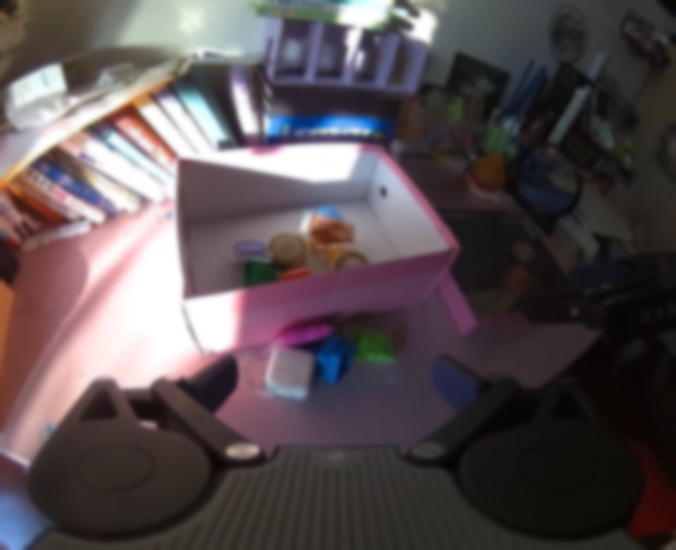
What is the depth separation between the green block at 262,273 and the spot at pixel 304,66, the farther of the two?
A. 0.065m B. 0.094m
B
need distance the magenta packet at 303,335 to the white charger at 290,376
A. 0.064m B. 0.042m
B
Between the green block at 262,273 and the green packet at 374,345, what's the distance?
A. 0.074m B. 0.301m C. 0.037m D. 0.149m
D
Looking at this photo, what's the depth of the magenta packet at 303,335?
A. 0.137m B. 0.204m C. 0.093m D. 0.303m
D
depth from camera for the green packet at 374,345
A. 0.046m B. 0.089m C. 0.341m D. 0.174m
C
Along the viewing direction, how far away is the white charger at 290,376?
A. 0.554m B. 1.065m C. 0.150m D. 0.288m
D
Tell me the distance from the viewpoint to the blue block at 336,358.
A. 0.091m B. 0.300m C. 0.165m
B
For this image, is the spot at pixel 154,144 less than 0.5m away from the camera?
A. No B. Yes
B
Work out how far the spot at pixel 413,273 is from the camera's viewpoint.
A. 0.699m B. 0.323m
B
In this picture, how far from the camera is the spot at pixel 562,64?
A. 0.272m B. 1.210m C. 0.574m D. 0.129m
C
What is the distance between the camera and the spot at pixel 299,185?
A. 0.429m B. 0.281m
A
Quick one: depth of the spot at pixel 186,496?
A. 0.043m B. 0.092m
A
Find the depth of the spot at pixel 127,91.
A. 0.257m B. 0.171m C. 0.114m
A
